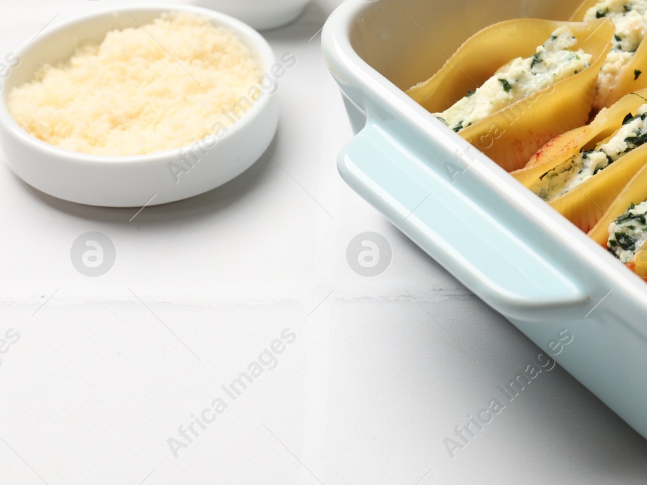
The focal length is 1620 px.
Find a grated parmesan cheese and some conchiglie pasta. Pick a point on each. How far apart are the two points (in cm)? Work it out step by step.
Grated parmesan cheese: pixel (141, 89), depth: about 55.3 cm
Conchiglie pasta: pixel (525, 87), depth: about 50.7 cm
Difference across the image: about 13.1 cm
Depth difference = 55.3 - 50.7 = 4.6 cm
Distance = sqrt(difference across the image^2 + depth difference^2) = sqrt(13.1^2 + 4.6^2) = 13.9 cm
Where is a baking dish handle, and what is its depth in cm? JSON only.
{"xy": [455, 228], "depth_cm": 44.3}
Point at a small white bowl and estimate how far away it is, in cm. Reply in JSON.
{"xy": [135, 168], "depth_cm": 52.1}
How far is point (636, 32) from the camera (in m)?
0.532
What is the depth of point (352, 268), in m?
0.521
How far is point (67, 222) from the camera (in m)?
0.532
